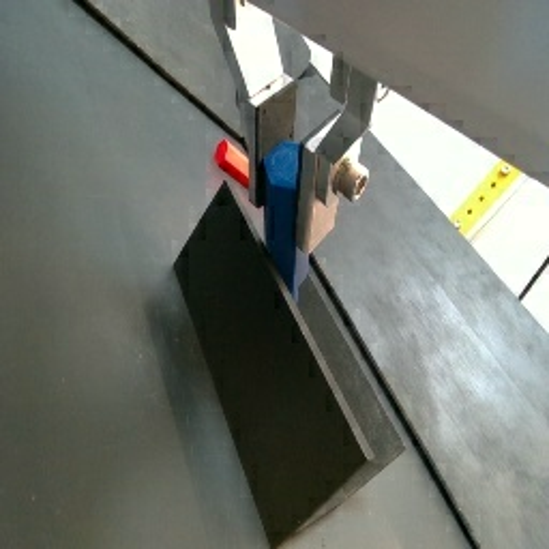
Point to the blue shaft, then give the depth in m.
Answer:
(282, 204), 0.141 m

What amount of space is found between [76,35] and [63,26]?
0.01 metres

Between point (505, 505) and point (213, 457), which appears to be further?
point (505, 505)

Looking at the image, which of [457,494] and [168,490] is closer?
[168,490]

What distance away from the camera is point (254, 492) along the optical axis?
0.14 metres

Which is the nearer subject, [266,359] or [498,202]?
[266,359]

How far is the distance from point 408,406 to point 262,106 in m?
0.28

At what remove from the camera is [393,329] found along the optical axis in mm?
364

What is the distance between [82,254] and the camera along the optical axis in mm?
143

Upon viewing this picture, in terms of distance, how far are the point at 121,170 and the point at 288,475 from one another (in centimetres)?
16.5

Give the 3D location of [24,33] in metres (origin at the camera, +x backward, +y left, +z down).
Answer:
(-0.217, 0.159, -0.119)

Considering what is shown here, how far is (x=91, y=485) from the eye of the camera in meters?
0.10

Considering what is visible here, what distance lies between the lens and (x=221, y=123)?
47.9 centimetres

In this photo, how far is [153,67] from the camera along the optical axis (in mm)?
395

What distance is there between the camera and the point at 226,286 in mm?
163

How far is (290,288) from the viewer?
6.93 inches

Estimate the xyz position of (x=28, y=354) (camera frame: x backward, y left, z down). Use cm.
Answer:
(-10.3, 7.4, 1.8)

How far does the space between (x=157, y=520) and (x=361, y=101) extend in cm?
11.3
